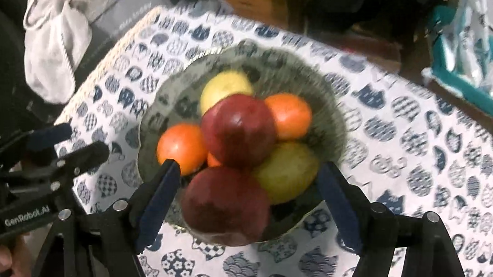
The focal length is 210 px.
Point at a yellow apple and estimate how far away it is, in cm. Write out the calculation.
Location: (225, 87)
Endpoints: (200, 98), (247, 78)
Size in the image = √((247 - 200)² + (98 - 78)²) = 51 px
True size ≈ 6.1 cm
Distance from the camera = focal length × true size / size in the image = 210 × 6.1 / 51 = 25.1 cm
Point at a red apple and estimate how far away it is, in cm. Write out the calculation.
Location: (238, 132)
Endpoints: (219, 100), (261, 162)
Size in the image = √((261 - 219)² + (162 - 100)²) = 75 px
True size ≈ 6.6 cm
Distance from the camera = focal length × true size / size in the image = 210 × 6.6 / 75 = 18.5 cm
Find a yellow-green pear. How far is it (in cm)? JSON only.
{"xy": [287, 172], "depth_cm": 18.3}
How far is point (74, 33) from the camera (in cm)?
29.9
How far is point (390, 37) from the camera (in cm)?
58.4
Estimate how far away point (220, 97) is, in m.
0.236
